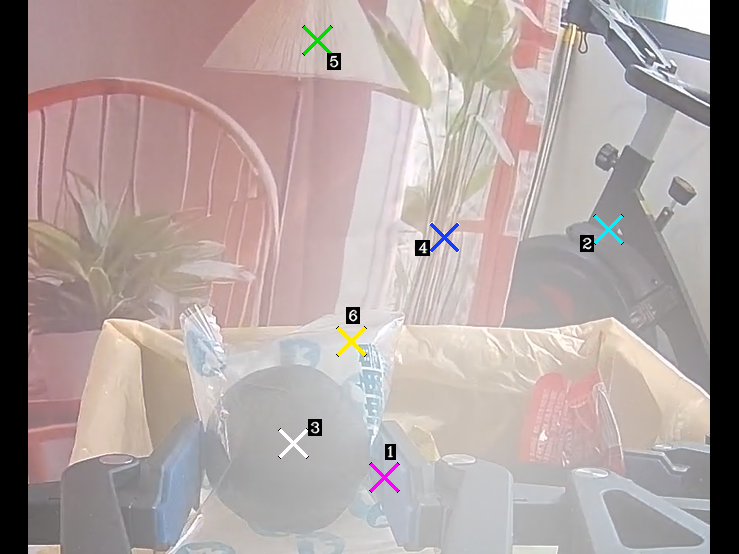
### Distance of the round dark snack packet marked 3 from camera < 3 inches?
No

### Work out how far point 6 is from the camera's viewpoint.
6.1 inches

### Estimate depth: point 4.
35.5 inches

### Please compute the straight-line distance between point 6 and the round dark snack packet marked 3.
1.2 inches

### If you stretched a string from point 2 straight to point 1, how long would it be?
45.2 inches

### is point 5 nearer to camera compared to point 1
No

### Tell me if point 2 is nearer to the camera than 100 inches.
Yes

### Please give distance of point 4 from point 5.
14.9 inches

